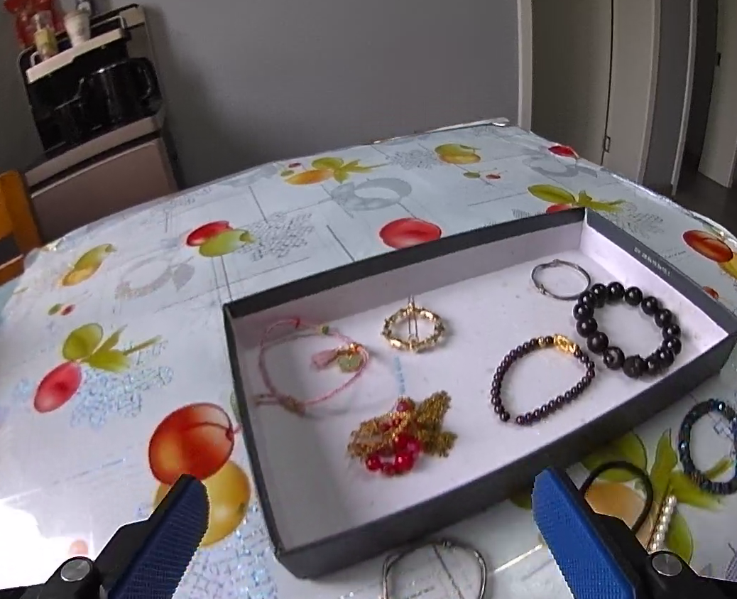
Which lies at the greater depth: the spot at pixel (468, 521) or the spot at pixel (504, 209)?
The spot at pixel (504, 209).

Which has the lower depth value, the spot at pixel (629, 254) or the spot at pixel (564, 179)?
The spot at pixel (629, 254).

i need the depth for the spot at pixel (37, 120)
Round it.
About 36 inches.

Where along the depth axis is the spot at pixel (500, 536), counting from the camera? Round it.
About 7 inches.

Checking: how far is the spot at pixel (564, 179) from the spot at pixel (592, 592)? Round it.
About 20 inches.

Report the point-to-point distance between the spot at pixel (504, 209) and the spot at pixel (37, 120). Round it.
About 51 inches.

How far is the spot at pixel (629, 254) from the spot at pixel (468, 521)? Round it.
About 9 inches.

